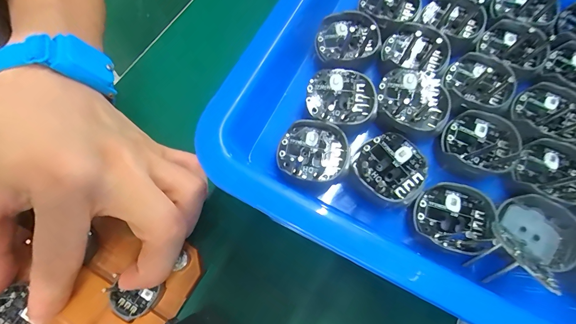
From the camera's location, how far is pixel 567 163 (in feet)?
0.40

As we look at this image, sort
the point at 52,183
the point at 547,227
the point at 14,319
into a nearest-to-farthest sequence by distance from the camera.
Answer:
the point at 547,227 < the point at 52,183 < the point at 14,319

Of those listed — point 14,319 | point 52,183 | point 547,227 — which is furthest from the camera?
point 14,319

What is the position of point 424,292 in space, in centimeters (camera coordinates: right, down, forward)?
(5.5, 5.3, 12.4)

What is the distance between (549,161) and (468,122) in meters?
0.03

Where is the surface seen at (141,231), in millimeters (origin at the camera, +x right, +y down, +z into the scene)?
(-73, 34, 151)

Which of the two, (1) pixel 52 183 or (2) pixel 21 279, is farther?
(2) pixel 21 279

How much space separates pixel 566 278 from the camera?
0.366 ft

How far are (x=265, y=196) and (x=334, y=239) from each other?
34 mm

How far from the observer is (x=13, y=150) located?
0.470 feet

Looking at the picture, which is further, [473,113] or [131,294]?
[131,294]

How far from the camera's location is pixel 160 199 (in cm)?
16.1

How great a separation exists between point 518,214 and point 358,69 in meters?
0.09

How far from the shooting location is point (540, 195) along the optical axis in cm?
11.4

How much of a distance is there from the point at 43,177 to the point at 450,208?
0.576 feet

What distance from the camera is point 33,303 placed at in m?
0.16

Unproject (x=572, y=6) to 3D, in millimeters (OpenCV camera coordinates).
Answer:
(136, -74, 146)

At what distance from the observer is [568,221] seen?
4.47 inches

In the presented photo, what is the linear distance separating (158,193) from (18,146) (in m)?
0.07

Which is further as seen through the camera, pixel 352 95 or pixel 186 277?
pixel 186 277

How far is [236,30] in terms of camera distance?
457mm

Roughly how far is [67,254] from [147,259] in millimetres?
36

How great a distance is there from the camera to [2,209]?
0.505ft
